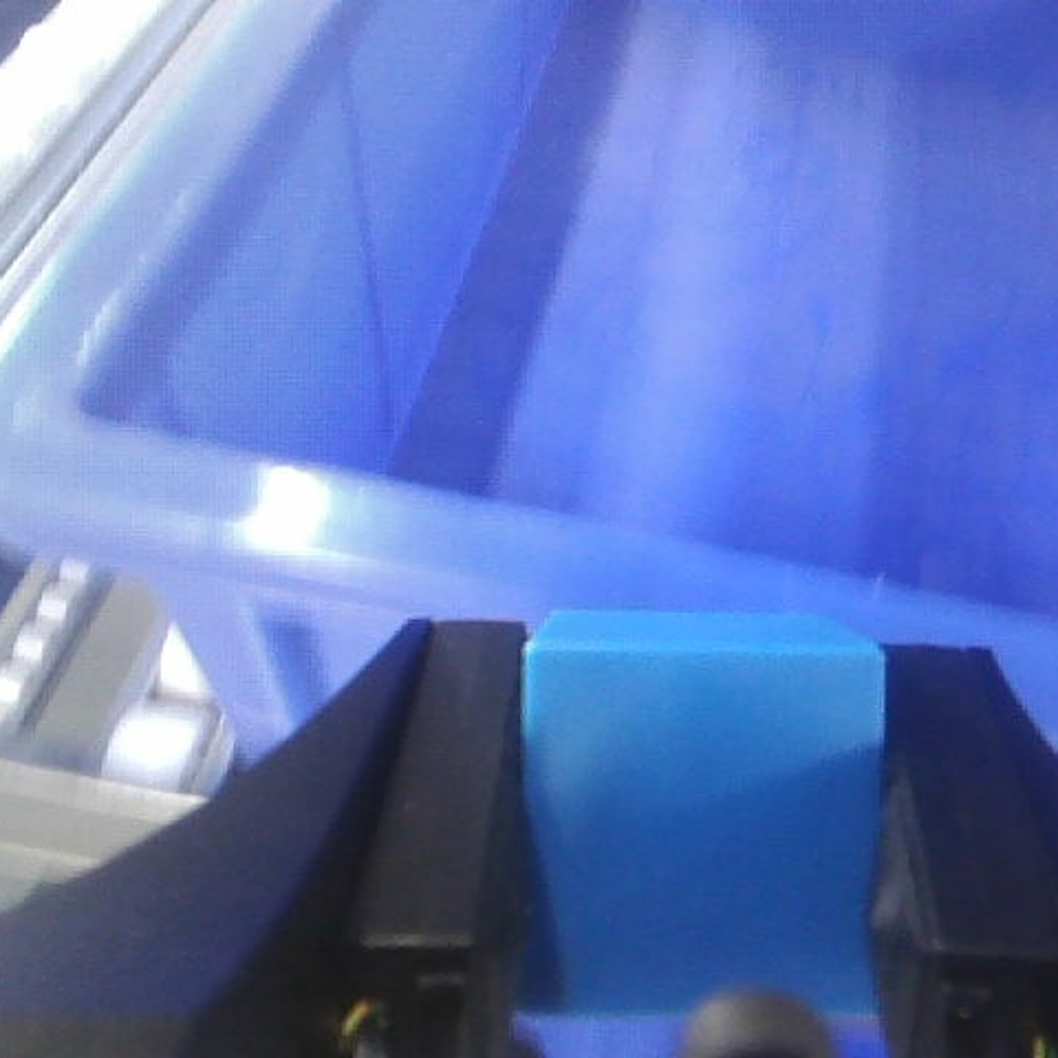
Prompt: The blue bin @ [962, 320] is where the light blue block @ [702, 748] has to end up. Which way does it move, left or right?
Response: right

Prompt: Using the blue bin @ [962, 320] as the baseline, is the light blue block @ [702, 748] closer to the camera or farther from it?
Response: closer

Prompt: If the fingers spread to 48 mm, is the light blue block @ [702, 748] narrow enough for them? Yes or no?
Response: yes

